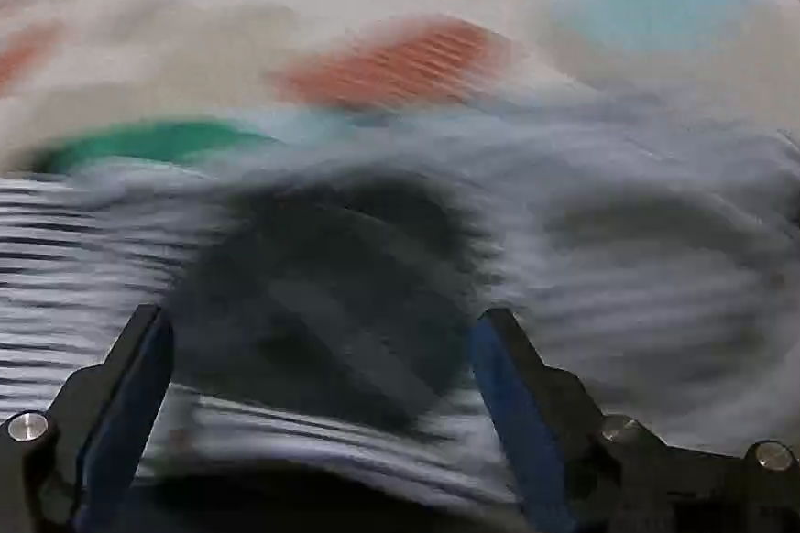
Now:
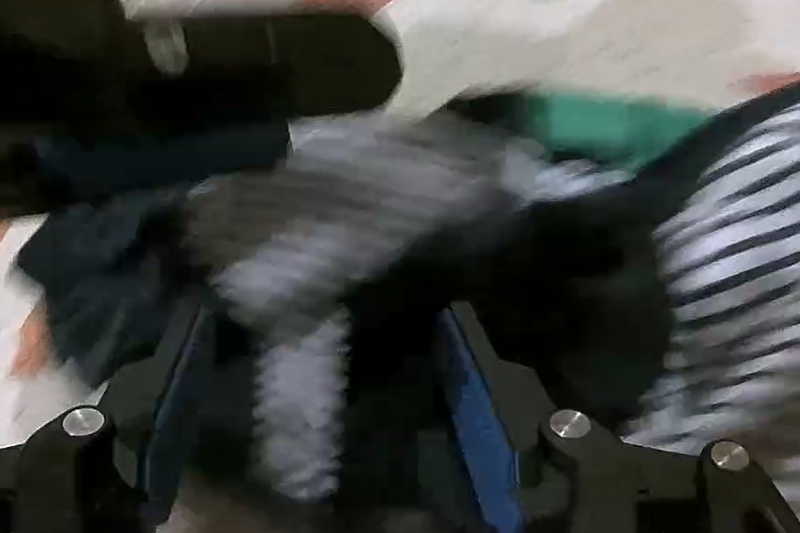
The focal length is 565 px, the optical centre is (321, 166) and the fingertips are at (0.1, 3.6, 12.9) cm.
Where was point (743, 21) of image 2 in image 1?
[293, 22]
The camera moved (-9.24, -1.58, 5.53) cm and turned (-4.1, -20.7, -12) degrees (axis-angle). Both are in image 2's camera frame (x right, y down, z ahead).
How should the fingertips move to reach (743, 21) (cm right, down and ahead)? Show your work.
In image 1: (293, 22)
Lens distortion: too large to triangulate
Estimated depth ≈ 19.6 cm
Right of the camera ≈ 19.1 cm
Down from the camera ≈ -6.6 cm
Offset = (right, down, depth) - fingertips = (19.1, -6.6, 19.6) - (0.1, 3.6, 12.9) = (19.0, -10.2, 6.7) cm
If I closed now, would that point be between the fingertips? no
